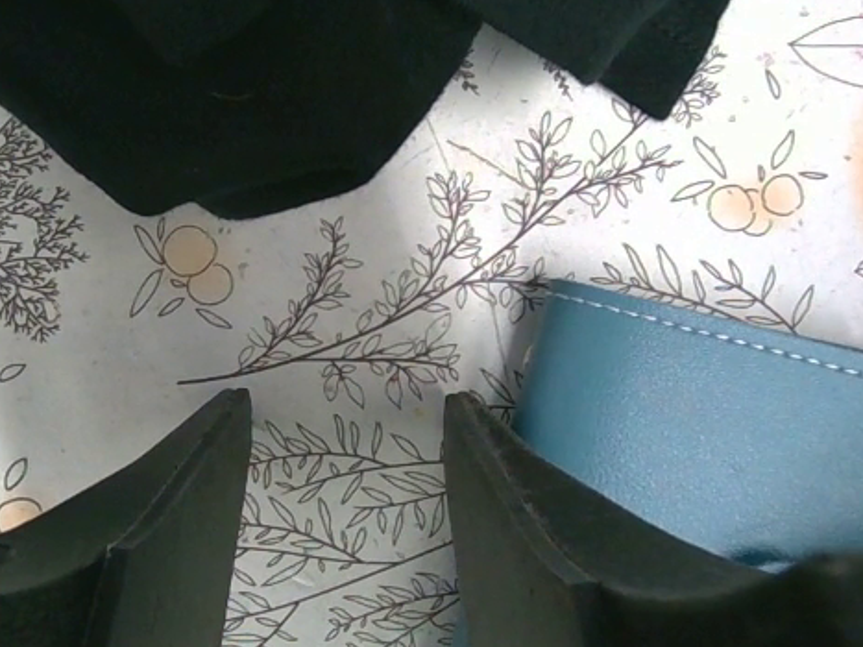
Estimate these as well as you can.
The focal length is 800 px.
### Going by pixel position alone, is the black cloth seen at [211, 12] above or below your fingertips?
above

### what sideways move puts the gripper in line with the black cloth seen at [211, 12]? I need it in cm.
left by 1.3 centimetres

